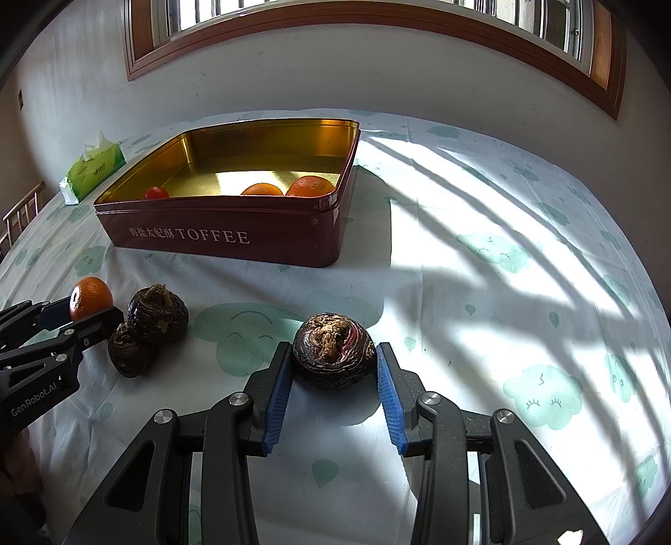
Input: How far from the camera would you say the white wall near (377, 75) is? Tell me briefly.
Output: Approximately 0.447m.
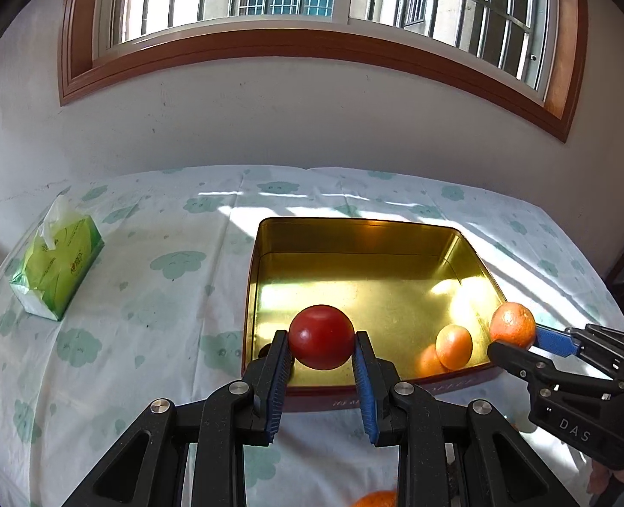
Input: How far from the camera would you say the point at (359, 145) is? Tell me briefly.
Output: Approximately 0.581m.
